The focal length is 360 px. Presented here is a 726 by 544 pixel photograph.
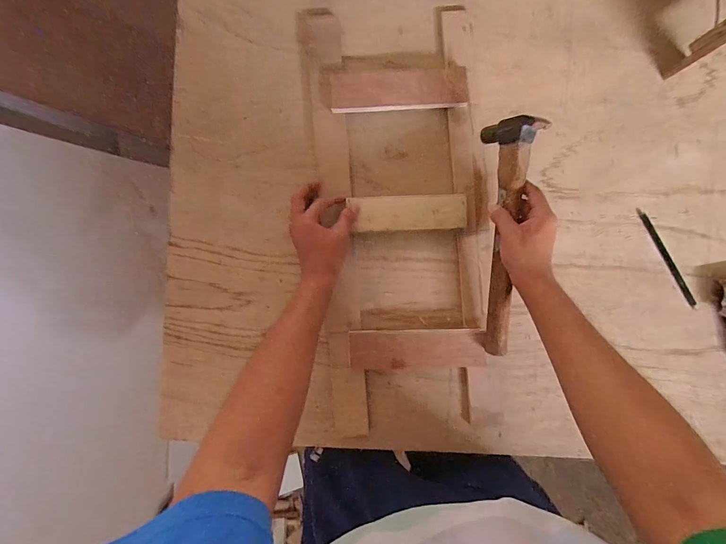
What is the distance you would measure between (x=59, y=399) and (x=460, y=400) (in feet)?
2.814

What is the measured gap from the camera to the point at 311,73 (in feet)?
1.754

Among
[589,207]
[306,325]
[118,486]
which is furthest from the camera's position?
[118,486]

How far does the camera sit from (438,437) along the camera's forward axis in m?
0.547

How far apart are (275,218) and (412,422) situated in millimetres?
372

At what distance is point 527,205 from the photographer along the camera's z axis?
17.58 inches

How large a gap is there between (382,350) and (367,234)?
0.169m

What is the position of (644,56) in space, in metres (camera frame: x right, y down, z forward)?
(0.425, -0.326, 0.547)

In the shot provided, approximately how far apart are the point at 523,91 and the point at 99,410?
44.04 inches

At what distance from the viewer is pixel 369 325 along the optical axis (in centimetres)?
53.5

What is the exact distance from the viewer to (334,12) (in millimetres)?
536

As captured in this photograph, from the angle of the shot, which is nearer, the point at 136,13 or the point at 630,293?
the point at 630,293

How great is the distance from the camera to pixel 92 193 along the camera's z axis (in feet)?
2.845

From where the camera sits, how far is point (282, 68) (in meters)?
0.542

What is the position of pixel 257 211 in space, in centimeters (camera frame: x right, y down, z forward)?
(-15.9, -9.1, 54.7)

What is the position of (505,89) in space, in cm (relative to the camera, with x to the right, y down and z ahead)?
(21.2, -27.3, 53.9)

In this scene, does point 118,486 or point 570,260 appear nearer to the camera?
point 570,260

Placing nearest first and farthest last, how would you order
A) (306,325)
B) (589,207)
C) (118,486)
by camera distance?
(306,325) < (589,207) < (118,486)

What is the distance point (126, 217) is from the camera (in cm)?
94.7

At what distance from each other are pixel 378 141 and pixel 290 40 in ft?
0.651

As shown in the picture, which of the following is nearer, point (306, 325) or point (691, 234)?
point (306, 325)

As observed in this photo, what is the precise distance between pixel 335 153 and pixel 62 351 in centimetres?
77.7

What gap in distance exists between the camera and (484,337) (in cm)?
51.2
